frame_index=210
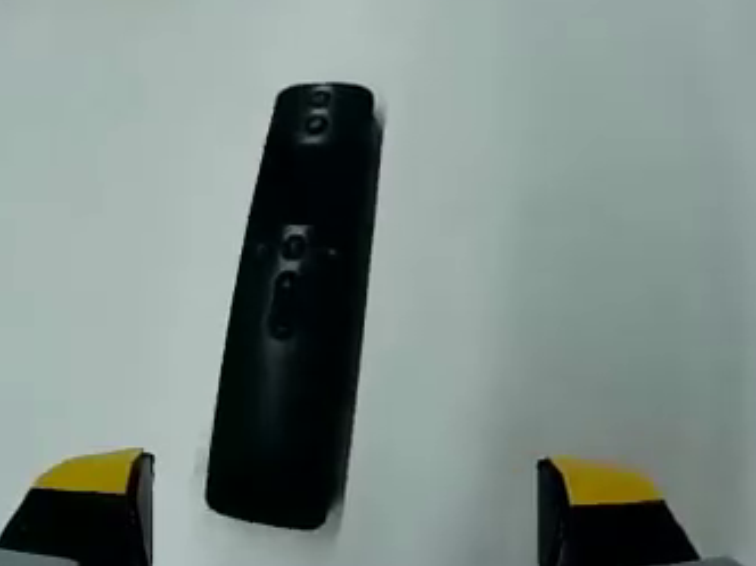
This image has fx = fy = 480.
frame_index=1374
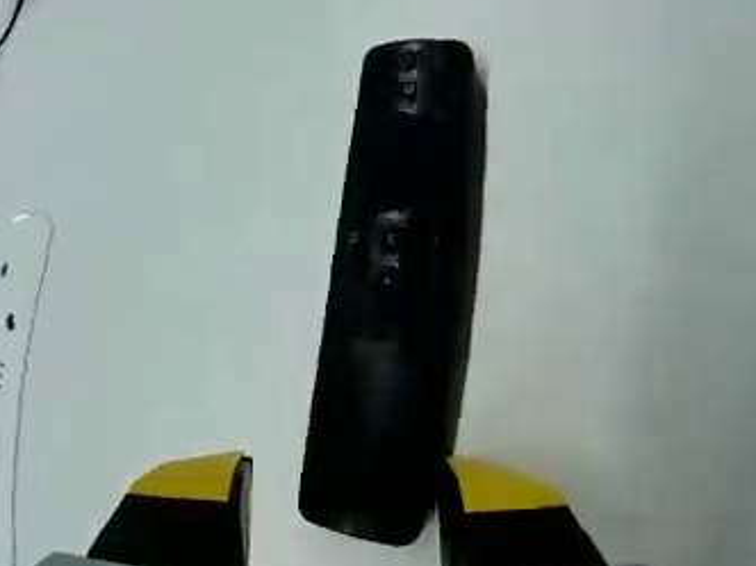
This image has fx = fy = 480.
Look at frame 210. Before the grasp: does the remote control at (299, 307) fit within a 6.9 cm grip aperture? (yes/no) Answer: Yes.
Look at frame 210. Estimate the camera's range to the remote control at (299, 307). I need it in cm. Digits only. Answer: 14.6
